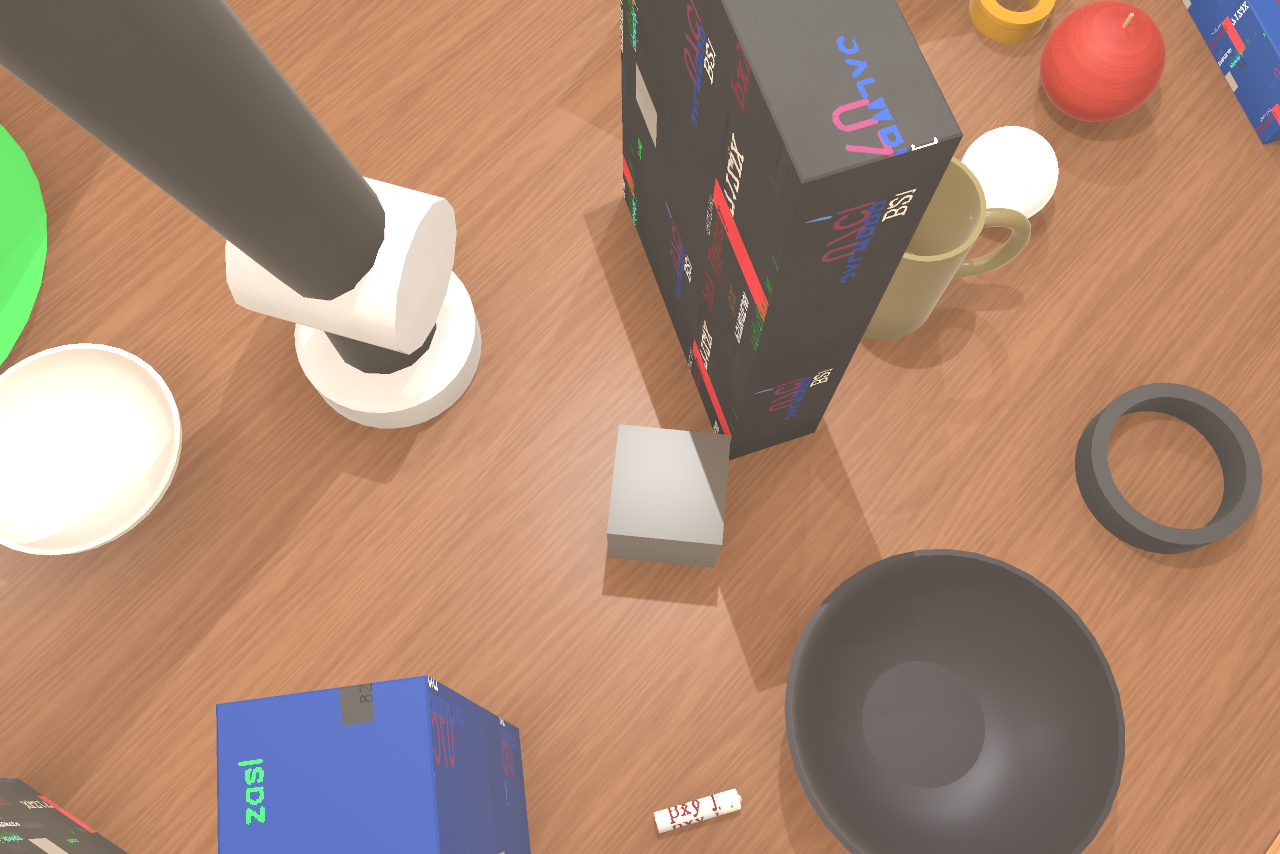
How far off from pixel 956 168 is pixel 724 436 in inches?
7.34

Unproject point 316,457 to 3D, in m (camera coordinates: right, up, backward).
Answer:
(-0.185, -0.017, -0.623)

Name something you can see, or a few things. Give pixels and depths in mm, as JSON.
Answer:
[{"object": "box", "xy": [776, 188], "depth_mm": 367}]

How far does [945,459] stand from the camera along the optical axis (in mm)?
625

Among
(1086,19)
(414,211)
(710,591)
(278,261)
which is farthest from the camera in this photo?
(1086,19)

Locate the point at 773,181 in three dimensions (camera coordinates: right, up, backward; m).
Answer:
(0.045, 0.083, -0.368)

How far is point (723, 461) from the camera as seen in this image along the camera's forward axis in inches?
22.17

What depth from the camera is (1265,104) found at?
681 millimetres

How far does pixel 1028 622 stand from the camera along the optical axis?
561mm

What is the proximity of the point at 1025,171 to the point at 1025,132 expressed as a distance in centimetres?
2.6

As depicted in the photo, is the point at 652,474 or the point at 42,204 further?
the point at 42,204

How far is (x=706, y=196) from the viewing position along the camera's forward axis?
0.47m

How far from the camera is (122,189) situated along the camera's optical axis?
678mm

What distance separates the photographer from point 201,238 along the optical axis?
668mm

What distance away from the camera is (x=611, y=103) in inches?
27.57

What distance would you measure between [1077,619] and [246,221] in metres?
0.42

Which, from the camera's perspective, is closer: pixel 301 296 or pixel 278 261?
pixel 278 261

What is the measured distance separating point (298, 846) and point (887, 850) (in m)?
0.32
